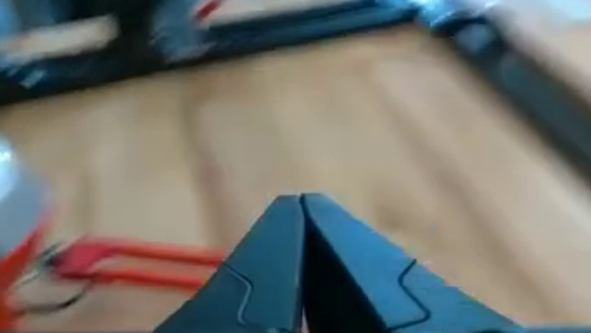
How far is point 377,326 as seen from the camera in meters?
0.07

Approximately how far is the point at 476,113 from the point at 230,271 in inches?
22.27

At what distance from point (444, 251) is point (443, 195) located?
0.211ft

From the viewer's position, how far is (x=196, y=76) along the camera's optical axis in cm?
68.4

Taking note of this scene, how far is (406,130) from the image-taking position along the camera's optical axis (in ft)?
1.91

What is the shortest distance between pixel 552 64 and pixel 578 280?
0.31 meters

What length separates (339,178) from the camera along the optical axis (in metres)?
0.53

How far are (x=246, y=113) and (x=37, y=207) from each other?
1.040 ft

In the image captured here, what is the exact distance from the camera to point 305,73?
0.68 meters

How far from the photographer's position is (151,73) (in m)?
0.69

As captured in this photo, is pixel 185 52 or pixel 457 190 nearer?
pixel 457 190

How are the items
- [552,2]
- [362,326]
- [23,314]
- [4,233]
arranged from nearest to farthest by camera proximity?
[362,326] → [4,233] → [23,314] → [552,2]

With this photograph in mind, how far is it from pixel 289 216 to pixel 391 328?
1.40 inches

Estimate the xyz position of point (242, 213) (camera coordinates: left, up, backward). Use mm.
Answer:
(48, -41, -500)

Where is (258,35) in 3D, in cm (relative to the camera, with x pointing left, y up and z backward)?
(5.1, 17.6, -73.7)

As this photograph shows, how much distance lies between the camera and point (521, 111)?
599 millimetres

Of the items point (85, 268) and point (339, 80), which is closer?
point (85, 268)

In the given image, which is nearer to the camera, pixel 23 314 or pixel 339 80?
pixel 23 314

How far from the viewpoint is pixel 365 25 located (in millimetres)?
748

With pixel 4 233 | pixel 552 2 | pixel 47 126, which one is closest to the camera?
pixel 4 233

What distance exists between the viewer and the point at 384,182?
0.52 m

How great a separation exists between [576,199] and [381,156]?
0.17 metres

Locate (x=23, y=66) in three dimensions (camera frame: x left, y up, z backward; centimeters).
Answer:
(34.0, 12.5, -67.1)
